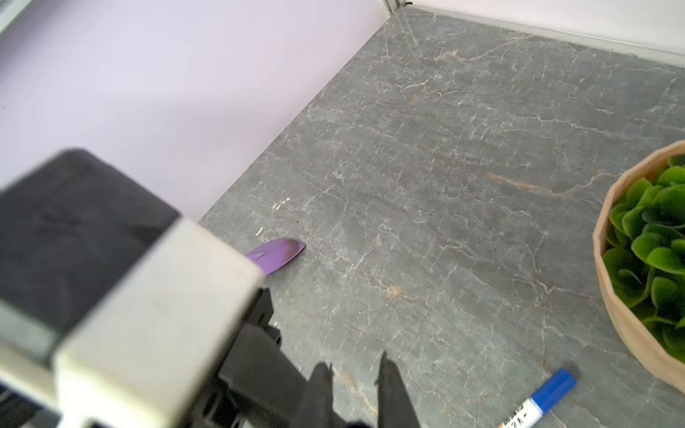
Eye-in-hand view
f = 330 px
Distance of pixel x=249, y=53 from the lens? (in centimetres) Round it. 59
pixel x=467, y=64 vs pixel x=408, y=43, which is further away pixel x=408, y=43
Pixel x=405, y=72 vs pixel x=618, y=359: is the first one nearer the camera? No.
